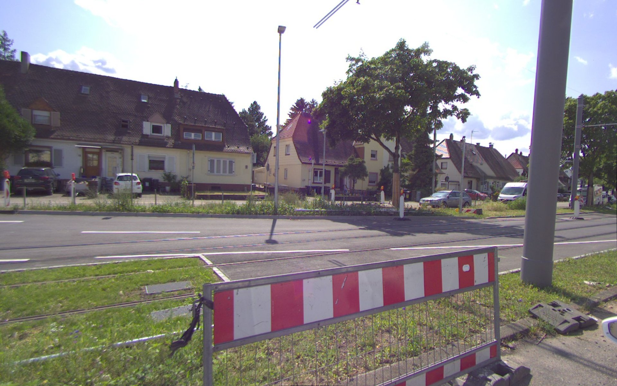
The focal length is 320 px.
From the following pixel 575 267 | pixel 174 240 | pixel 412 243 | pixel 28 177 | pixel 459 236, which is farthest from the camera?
pixel 28 177

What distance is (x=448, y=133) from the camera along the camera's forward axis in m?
53.7

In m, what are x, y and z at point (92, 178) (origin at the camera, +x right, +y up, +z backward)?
(-14.08, 1.07, -20.40)

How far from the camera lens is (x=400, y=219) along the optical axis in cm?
1522

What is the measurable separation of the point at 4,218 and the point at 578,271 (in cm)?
1588

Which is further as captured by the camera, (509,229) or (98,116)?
(98,116)

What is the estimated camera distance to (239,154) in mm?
29405

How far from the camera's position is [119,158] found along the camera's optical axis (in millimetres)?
24841

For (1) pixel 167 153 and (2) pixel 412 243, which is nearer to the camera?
(2) pixel 412 243

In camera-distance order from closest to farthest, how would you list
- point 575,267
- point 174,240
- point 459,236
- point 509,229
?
point 575,267
point 174,240
point 459,236
point 509,229

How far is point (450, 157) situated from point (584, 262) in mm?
45942

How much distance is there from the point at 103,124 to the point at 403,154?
1160 inches

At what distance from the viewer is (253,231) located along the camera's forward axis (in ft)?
32.7

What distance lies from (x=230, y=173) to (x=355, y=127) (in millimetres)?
13798

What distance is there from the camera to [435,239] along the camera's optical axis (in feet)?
32.7

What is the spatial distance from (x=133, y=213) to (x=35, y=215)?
122 inches

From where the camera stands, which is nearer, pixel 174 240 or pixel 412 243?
pixel 174 240

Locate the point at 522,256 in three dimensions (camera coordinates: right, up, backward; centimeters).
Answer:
(348, -96, -521)

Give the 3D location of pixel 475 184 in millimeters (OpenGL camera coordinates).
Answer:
(26747, 1699, -51396)

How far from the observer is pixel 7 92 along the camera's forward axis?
76.1 ft

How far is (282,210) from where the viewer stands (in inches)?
610

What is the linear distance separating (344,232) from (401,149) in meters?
35.1

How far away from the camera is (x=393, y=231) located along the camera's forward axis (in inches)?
446
